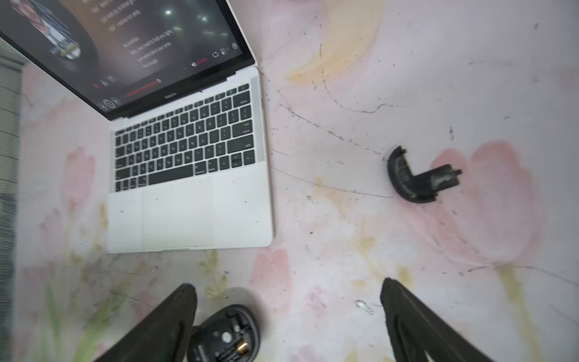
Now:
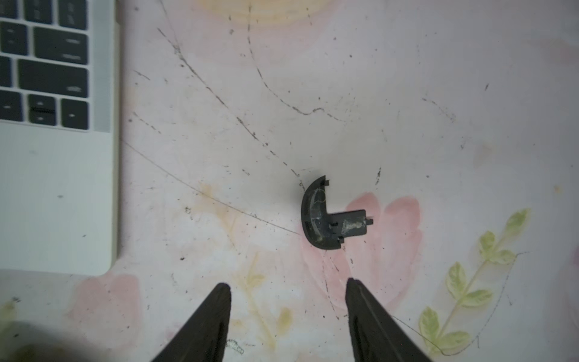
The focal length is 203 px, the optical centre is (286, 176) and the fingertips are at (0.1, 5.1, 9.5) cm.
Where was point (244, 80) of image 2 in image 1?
[327, 109]
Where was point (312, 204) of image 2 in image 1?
[397, 171]
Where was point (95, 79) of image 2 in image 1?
[256, 137]
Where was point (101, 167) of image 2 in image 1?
[262, 180]
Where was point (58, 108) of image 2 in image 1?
[242, 157]
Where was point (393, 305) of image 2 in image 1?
[530, 253]
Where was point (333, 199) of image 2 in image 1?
[414, 163]
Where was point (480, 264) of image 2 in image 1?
out of view
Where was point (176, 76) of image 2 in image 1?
[291, 122]
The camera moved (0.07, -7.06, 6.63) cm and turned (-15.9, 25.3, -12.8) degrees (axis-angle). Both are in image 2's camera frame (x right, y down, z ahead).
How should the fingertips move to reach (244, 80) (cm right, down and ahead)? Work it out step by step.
Match in image 1: (327, 109)
Lens distortion: small
Without the rotation = (327, 109) rotated by (15.9, -25.3, 12.8) degrees = (258, 41)
Parallax in y = 41 - 80 = -39 px
Pixels from centre = 41 - 176 = -135 px
Depth = (focal length * move down - pixels from centre * move ahead) / parallax = (203 * (-7.06) - (-135) * 6.63) / (-39) = (-1433.18 - (-895.05)) / (-39) = -538.13 / (-39) = 13.8 cm
Right of the camera ~ -2.9 cm
Down from the camera ~ -6.1 cm
From the fingertips = (right, down, depth) - fingertips = (-2.9, -6.1, 13.8) - (0.1, 5.1, 9.5) = (-3.0, -11.2, 4.3) cm
Between the fingers? no
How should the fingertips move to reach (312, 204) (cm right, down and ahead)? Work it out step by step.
Match in image 1: (397, 171)
Lens distortion: small
Without the rotation = (397, 171) rotated by (15.9, -25.3, 12.8) degrees = (304, 130)
Parallax in y = 130 - 204 = -74 px
Pixels from centre = 130 - 176 = -46 px
Depth = (focal length * move down - pixels from centre * move ahead) / parallax = (203 * (-7.06) - (-46) * 6.63) / (-74) = (-1433.18 - (-304.98)) / (-74) = -1128.2 / (-74) = 15.2 cm
Right of the camera ~ 1.9 cm
Down from the camera ~ 1.9 cm
From the fingertips = (right, down, depth) - fingertips = (1.9, 1.9, 15.2) - (0.1, 5.1, 9.5) = (1.8, -3.2, 5.7) cm
Between the fingers? no
